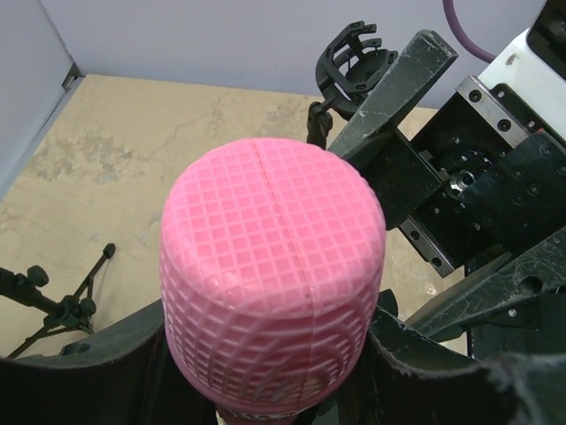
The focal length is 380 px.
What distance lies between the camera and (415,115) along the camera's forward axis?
64.9 cm

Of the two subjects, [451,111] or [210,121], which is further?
[210,121]

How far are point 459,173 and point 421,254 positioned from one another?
0.055 m

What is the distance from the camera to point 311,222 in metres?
0.065

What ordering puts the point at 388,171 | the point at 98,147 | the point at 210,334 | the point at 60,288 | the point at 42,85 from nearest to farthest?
the point at 210,334
the point at 388,171
the point at 60,288
the point at 98,147
the point at 42,85

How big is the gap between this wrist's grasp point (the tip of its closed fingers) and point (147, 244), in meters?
0.443

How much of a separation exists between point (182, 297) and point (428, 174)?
0.175 meters

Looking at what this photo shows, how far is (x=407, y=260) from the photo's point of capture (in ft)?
1.681

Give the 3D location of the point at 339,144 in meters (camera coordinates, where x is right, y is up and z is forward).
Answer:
(0.028, 0.034, 0.191)

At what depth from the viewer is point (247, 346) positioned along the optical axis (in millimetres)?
62

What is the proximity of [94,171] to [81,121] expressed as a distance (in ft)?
0.406

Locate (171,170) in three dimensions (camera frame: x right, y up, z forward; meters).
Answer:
(-0.179, 0.067, 0.617)

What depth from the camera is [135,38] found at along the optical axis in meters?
0.697

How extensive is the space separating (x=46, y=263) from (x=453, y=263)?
1.785 ft

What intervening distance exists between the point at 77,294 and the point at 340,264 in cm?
48.2

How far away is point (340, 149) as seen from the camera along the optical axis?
0.190 m

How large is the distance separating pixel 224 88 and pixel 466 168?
59.2 cm

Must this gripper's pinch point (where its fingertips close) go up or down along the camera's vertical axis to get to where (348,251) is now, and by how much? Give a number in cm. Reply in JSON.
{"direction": "up", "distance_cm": 1.9}

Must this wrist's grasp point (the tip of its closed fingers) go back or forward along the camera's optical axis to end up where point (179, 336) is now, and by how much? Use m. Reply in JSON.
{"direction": "back", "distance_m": 0.077}

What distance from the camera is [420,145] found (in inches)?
8.41

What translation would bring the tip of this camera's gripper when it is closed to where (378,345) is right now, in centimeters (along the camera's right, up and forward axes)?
(2.3, -0.2, -7.0)

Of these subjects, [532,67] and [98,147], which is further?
[98,147]

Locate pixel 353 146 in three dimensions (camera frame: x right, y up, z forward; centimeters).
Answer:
(3.5, 3.3, 19.0)

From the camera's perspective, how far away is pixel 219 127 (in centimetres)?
66.0

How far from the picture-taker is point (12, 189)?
0.615 metres

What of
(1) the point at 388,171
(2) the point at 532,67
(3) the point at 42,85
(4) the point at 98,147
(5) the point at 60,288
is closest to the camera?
(2) the point at 532,67

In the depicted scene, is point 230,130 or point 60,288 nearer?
point 60,288
